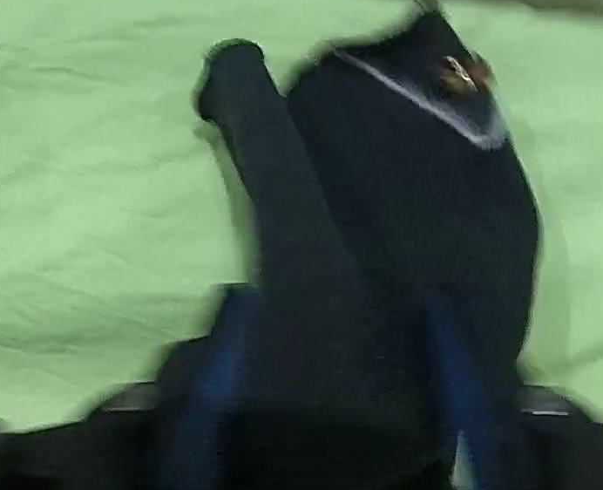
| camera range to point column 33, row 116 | 20 cm |
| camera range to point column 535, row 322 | 16 cm |
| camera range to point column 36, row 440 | 8 cm |
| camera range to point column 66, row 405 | 18 cm |
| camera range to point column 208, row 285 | 18 cm |
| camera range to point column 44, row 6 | 21 cm |
